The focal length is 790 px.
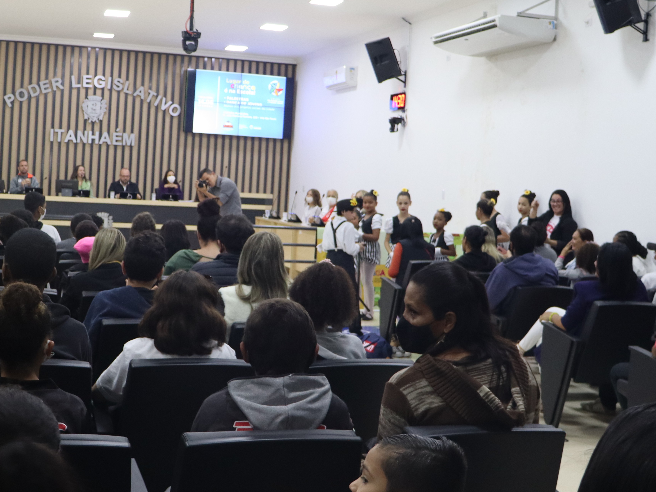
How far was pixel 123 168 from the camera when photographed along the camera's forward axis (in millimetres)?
13989

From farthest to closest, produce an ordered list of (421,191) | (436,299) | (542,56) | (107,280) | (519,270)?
(421,191) → (542,56) → (519,270) → (107,280) → (436,299)

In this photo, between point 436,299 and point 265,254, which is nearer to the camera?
point 436,299

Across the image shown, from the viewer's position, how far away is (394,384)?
217 cm

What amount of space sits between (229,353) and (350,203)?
5352mm

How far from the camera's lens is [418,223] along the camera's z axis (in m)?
7.13

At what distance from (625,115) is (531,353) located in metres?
2.53

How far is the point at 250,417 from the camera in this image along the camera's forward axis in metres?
2.01

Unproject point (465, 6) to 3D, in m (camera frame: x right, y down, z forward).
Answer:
(1.66, -2.91, 9.80)

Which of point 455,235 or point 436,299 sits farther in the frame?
point 455,235

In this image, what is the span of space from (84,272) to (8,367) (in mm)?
2049

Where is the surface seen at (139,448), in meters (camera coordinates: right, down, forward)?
(-0.60, 0.65, 2.50)

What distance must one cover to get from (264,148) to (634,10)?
8.71 metres

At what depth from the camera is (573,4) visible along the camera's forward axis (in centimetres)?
804

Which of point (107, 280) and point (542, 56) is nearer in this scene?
point (107, 280)

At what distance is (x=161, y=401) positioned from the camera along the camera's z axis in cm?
250

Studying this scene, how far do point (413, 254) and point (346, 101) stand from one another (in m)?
6.34

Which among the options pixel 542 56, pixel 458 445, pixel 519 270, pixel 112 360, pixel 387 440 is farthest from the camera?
pixel 542 56

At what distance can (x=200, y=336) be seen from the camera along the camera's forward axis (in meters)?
2.67

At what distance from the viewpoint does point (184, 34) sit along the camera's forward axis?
728 centimetres

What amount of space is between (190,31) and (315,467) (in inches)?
241

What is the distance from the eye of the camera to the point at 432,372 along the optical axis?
7.01 feet

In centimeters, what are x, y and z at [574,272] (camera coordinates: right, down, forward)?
(187, 20, 632)
